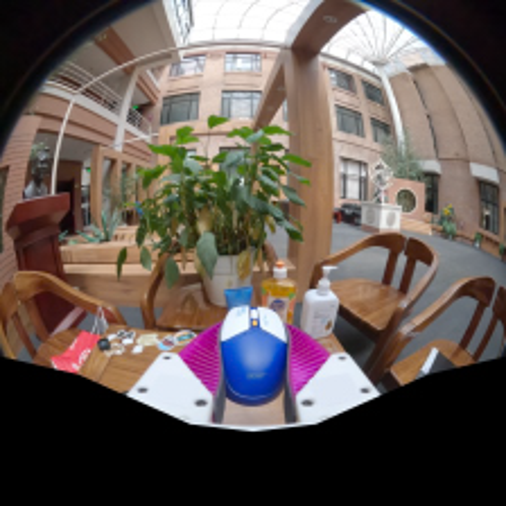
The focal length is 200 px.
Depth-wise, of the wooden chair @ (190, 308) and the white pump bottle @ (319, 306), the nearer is the white pump bottle.
